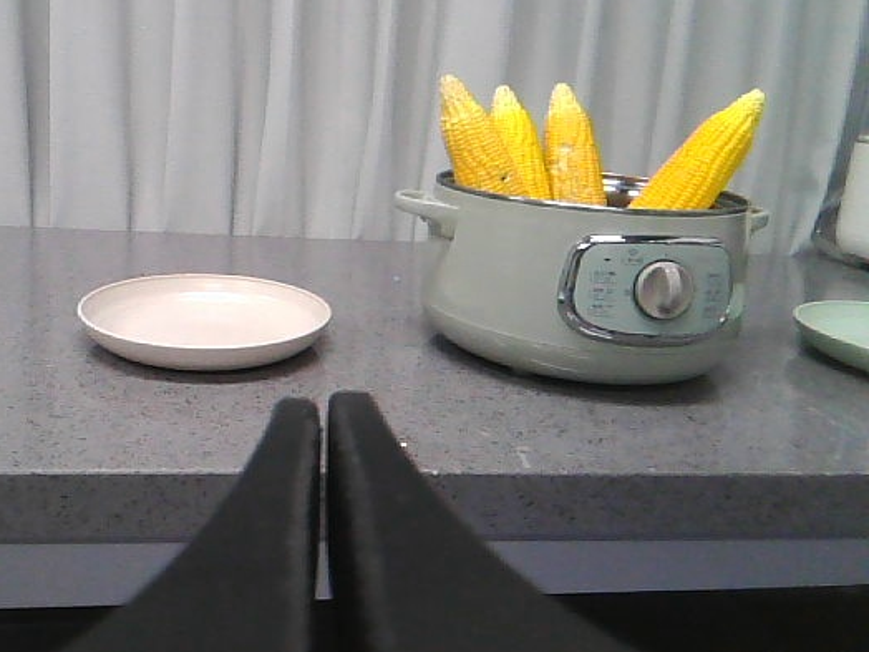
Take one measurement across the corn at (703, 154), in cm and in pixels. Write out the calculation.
Physical size ≈ 4.2 cm
Endpoints: (687, 140), (729, 178)
Size in the image = √((729 - 687)² + (178 - 140)²) = 57 px
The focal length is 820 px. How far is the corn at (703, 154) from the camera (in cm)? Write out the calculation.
Depth = focal length × physical size / size in the image = 820 × 4.2 / 57 = 60.4 cm
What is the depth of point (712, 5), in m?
1.045
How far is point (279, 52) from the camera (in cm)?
101.1
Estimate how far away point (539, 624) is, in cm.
6.4
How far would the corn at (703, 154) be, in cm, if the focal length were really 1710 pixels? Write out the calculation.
Depth = focal length × physical size / size in the image = 1710 × 4.2 / 57 = 126.0 cm
